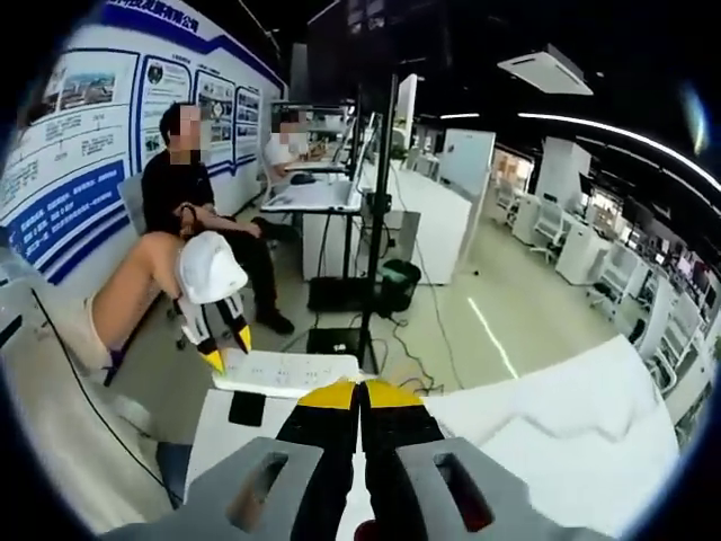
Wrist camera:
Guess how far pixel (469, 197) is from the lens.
about 1891 millimetres
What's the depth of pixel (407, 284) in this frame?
about 1551 millimetres
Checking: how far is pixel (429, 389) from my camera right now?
about 1106 millimetres
